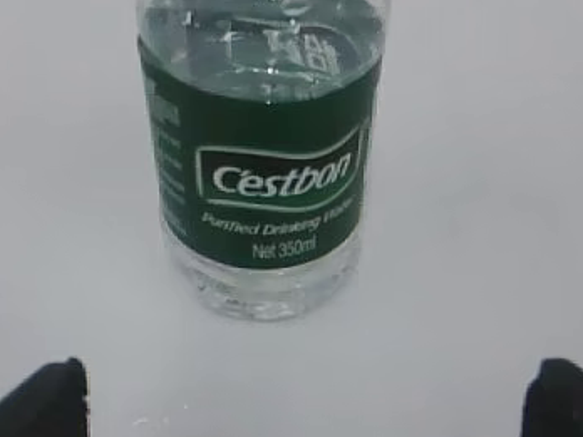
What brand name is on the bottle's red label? The label is green, not red; it says C'estbon.
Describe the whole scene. A clear bottle of drinking water with a green C'estbon label stands on a plain white surface, with its top cut off by the upper edge of the photo. Two dark gripper tips show at the lower left and lower right edges. Nothing else is on the surface apart from a few small marks or drops near the bottom.
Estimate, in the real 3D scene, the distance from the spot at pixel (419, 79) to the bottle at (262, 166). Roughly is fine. Looks like 6 inches.
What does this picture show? A clear bottle of C'estbon purified drinking water with a green label stands on a white surface.
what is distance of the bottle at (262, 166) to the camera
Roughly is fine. About 8 inches.
